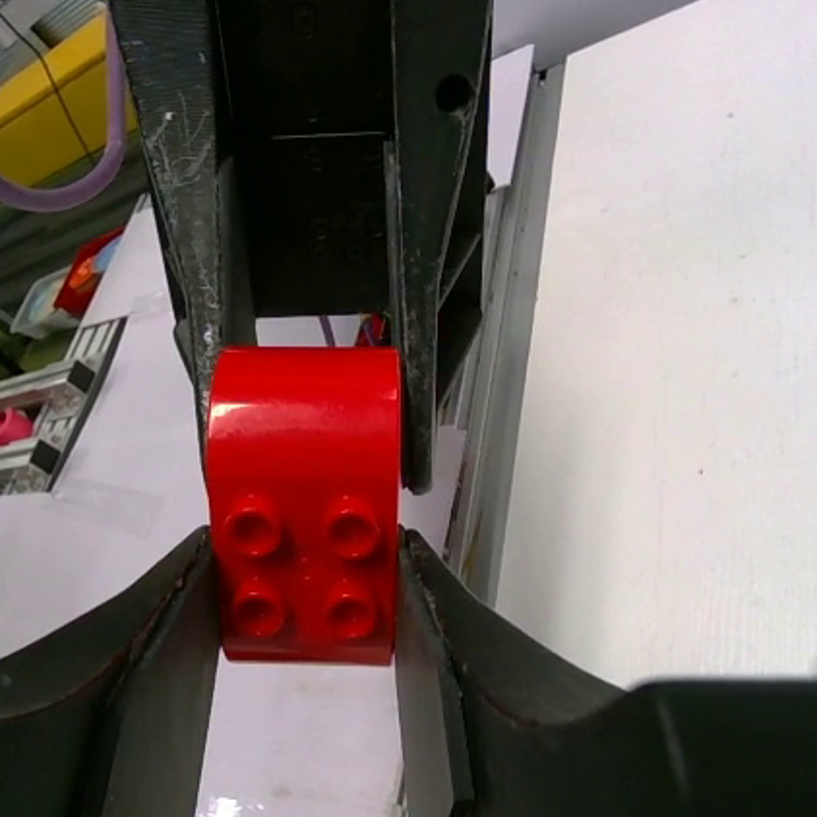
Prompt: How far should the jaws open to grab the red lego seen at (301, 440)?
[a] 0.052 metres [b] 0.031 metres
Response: b

